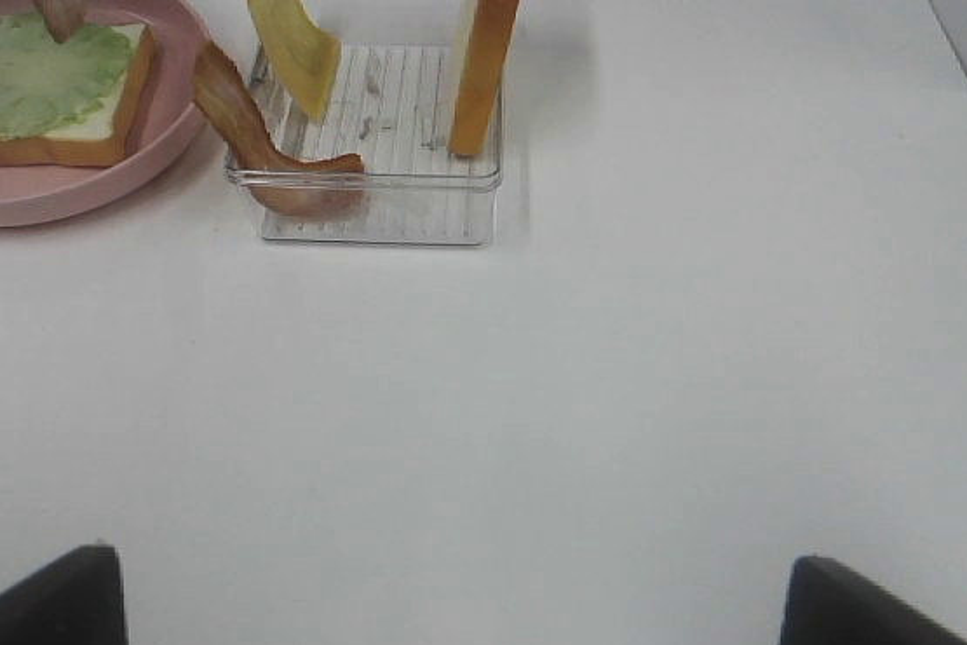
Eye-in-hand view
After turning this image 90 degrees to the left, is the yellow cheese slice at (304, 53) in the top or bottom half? bottom
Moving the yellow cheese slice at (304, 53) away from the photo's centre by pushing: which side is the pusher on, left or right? right
